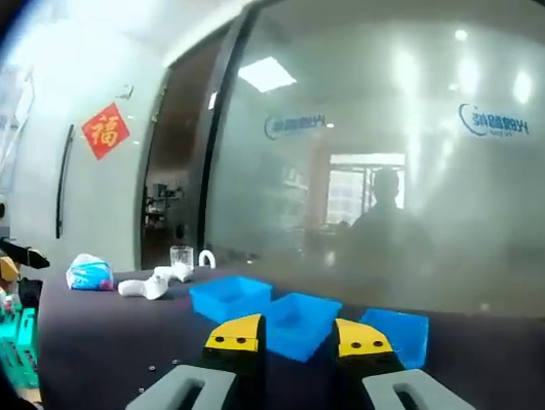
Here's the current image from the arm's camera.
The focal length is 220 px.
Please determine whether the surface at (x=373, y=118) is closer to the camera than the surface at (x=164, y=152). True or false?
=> True
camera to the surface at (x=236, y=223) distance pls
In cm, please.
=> Around 81.1 cm
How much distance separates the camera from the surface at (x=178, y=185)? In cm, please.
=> Around 125.1 cm
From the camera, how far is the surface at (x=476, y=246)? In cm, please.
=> Around 34.6 cm
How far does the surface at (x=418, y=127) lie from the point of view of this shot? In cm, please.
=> Around 45.7 cm
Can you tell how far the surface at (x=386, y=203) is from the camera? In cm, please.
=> Around 50.2 cm
